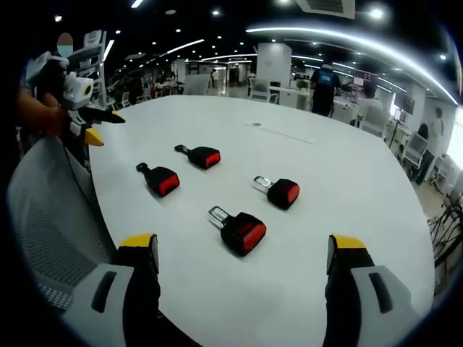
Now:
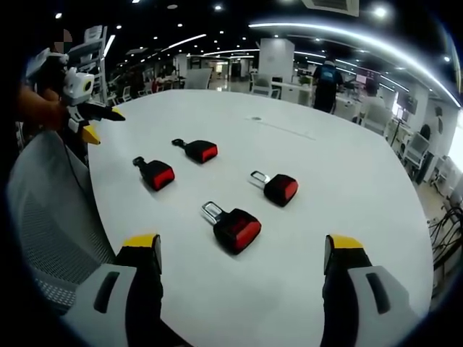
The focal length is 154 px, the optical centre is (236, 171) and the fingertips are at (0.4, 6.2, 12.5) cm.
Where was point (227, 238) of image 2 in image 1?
[235, 240]
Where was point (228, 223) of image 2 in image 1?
[235, 227]
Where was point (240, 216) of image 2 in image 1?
[246, 219]
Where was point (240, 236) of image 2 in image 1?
[247, 238]
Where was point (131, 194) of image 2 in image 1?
[135, 200]
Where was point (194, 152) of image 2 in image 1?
[198, 159]
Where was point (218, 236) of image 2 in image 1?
[225, 240]
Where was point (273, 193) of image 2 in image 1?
[276, 197]
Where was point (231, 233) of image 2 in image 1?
[238, 236]
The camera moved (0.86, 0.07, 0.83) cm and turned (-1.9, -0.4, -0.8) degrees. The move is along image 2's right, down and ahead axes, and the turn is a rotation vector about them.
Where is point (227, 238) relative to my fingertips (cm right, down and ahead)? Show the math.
Same point in image 1: (235, 240)
Lens distortion: small
Without the rotation = (235, 240) rotated by (1.9, 0.4, 0.8) degrees = (235, 234)
Disparity in x = 235 - 227 = 8 px, too small to triangulate
Depth ≈ 17.3 cm
Right of the camera ≈ -1.1 cm
Down from the camera ≈ 8.0 cm
From the fingertips = (right, down, depth) - fingertips = (-1.1, 8.0, 17.3) - (0.4, 6.2, 12.5) = (-1.5, 1.8, 4.8) cm
Between the fingers? no
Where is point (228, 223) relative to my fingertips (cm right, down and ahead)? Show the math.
Same point in image 1: (235, 227)
Lens distortion: small
Without the rotation = (235, 227) rotated by (1.9, 0.4, 0.8) degrees = (235, 221)
Disparity in x = 235 - 228 = 7 px, too small to triangulate
Depth ≈ 18.5 cm
Right of the camera ≈ -0.9 cm
Down from the camera ≈ 6.6 cm
From the fingertips = (right, down, depth) - fingertips = (-0.9, 6.6, 18.5) - (0.4, 6.2, 12.5) = (-1.3, 0.4, 6.0) cm
Between the fingers? no
